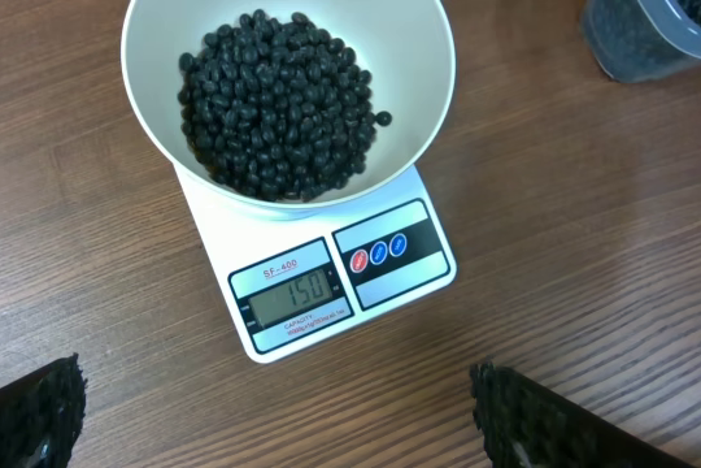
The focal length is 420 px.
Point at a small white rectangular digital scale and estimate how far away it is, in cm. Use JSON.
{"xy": [316, 272], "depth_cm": 27.4}
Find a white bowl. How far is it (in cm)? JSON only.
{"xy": [396, 33], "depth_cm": 25.1}
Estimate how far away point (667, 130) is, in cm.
33.5
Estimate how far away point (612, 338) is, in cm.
30.1
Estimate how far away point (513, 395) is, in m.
0.09
